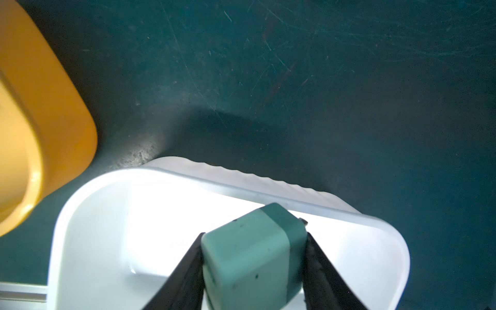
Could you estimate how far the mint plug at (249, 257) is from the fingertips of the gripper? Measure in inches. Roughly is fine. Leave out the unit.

1

